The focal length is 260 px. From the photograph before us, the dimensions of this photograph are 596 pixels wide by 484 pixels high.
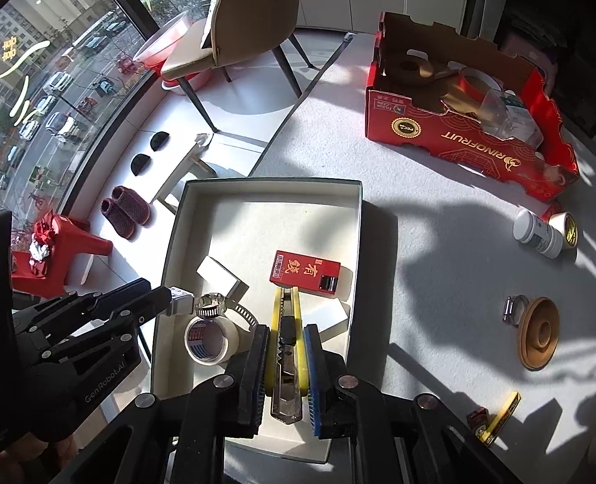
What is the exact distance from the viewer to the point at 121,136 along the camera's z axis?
3.852 ft

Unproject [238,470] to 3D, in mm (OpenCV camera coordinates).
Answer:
(-71, 279, 217)

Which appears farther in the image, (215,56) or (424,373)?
(215,56)

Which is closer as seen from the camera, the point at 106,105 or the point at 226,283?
the point at 226,283

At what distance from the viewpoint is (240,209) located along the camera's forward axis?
0.307 metres

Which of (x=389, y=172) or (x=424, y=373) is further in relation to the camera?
(x=389, y=172)

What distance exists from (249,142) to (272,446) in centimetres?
106.5

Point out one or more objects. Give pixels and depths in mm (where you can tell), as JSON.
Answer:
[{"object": "tape roll", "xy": [206, 340], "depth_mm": 266}, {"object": "red fruit carton", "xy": [468, 139], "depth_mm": 234}, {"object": "white bottle", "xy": [537, 233]}, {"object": "box", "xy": [357, 215]}, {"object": "grey table", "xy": [430, 273], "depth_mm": 254}, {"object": "metal hose clamp", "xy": [210, 305], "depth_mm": 250}]

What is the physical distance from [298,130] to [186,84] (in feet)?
2.529

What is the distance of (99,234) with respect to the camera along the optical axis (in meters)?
1.087

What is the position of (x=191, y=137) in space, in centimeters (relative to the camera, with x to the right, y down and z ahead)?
(-51.4, -52.8, 112.1)

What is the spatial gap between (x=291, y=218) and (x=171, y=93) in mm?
1583

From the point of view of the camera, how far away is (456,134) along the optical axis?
0.774 feet

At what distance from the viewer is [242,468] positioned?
21.7 centimetres

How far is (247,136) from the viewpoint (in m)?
1.050

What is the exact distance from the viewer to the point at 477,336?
224 millimetres

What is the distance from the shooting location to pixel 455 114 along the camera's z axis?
209 millimetres

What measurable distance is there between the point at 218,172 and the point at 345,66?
0.772 m
